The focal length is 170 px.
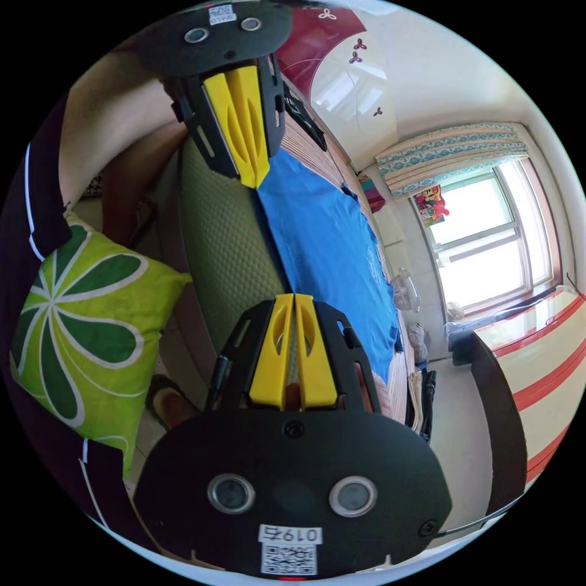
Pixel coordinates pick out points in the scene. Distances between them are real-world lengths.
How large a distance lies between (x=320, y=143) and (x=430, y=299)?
8.267ft

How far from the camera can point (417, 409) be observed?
0.761 m

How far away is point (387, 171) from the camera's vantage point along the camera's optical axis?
72.85 inches

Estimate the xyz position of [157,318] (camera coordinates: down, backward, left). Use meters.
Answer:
(0.035, -0.219, 0.219)

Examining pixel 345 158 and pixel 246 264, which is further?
pixel 345 158

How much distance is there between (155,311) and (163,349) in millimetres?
528

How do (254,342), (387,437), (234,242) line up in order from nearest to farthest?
(387,437)
(254,342)
(234,242)

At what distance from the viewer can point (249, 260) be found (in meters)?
0.261

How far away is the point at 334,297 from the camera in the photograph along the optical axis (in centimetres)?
32.7

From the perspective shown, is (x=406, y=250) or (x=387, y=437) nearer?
(x=387, y=437)

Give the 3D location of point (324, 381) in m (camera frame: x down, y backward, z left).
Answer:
(0.035, -0.065, -0.012)

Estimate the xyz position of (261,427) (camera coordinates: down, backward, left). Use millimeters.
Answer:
(41, -45, 11)

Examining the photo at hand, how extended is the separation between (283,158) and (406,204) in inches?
102.50

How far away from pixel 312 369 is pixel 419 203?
10.073 feet

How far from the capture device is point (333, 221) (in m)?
0.437

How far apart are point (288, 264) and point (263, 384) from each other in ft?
0.748

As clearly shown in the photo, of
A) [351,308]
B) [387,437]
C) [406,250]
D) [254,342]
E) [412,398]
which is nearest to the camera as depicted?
[387,437]

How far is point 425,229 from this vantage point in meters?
1.987

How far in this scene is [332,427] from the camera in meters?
0.045

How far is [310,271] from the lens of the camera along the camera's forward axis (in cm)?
29.5

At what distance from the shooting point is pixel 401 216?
2091mm

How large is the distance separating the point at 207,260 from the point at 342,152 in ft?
7.359

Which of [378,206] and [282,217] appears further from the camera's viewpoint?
[378,206]
